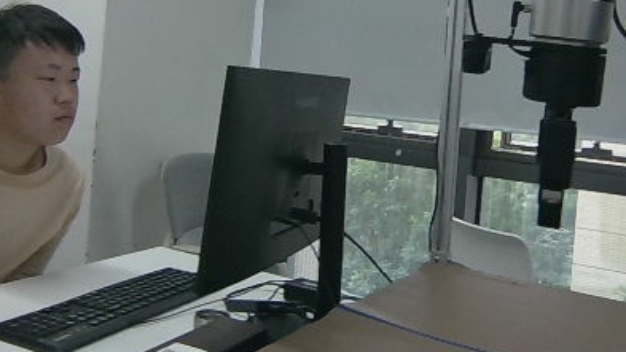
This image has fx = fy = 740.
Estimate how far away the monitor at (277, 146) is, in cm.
118.9
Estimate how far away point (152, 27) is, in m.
2.435
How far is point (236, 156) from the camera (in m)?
1.029
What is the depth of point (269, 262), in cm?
118.0
